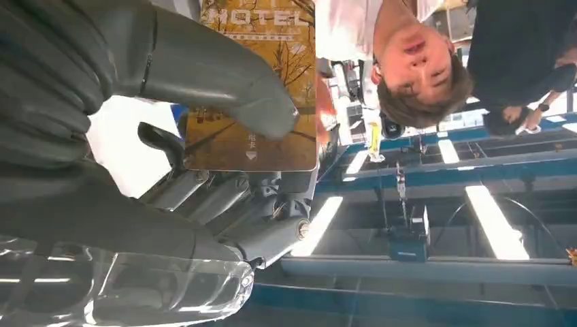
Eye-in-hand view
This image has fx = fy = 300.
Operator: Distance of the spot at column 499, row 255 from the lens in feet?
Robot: 6.4
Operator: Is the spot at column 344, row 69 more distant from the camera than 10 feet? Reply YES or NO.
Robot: NO
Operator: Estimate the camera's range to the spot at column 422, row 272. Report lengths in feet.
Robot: 6.9
